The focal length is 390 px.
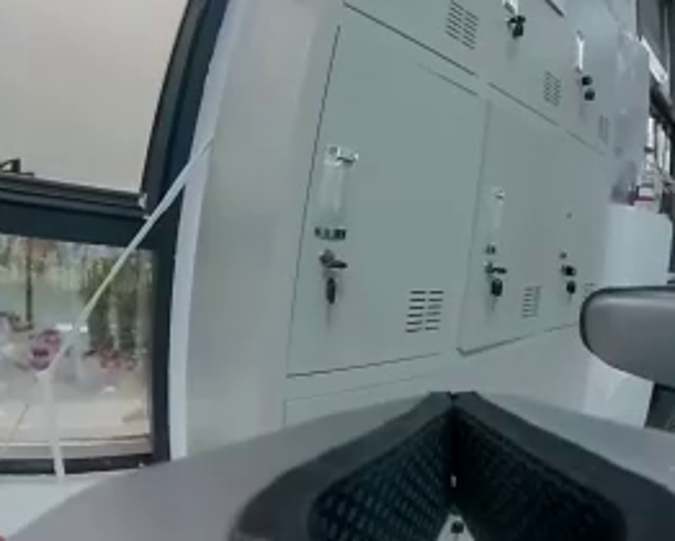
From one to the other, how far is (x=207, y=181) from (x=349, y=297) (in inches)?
16.66

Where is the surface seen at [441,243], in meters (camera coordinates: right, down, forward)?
(0.152, -0.038, 0.560)

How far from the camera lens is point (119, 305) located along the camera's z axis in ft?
3.719

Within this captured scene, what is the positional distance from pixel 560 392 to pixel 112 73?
143.4 cm

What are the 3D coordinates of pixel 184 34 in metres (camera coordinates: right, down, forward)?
(-0.449, -0.615, 0.954)

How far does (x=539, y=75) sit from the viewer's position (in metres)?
0.629

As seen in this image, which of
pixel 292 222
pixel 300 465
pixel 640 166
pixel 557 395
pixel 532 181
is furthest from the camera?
pixel 640 166

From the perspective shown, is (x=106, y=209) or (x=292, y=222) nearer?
(x=292, y=222)

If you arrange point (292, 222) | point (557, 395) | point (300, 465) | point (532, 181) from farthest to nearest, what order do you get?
point (557, 395), point (532, 181), point (292, 222), point (300, 465)

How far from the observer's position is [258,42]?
57.2 centimetres

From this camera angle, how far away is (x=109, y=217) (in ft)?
3.164

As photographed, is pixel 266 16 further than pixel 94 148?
No

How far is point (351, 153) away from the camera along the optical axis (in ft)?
1.504

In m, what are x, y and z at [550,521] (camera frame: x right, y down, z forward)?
(0.038, 0.051, 0.064)

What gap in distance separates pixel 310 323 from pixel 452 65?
0.419 m

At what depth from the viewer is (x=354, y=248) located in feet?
1.591

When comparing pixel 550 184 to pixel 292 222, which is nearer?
pixel 292 222

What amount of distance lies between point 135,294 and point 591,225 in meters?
1.251

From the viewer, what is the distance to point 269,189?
45.9 centimetres

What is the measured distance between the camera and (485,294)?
0.630 m

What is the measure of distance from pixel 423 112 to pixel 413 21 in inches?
5.15

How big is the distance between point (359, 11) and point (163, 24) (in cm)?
83.8

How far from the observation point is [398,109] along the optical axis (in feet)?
1.576
